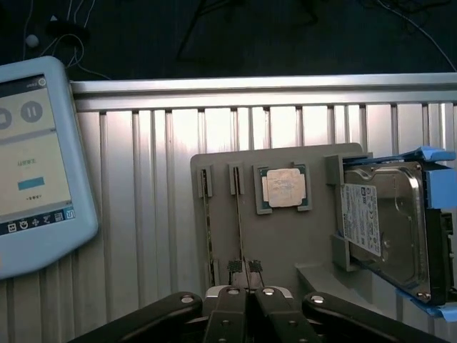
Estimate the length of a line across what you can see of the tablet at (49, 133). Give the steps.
Real size ≈ 23.0 cm
Edge pixels: (49, 56), (49, 264)
Size in pixels = 264 - 56 = 208 px
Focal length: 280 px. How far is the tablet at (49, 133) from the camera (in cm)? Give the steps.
Distance from the camera = focal length × real size / size in pixels = 280 × 23.0 / 208 = 31.0 cm
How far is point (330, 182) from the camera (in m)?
0.33
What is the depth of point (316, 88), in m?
0.35
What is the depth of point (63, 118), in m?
0.31
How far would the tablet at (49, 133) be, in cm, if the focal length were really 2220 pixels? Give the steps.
Distance from the camera = focal length × real size / size in pixels = 2220 × 23.0 / 208 = 245.5 cm
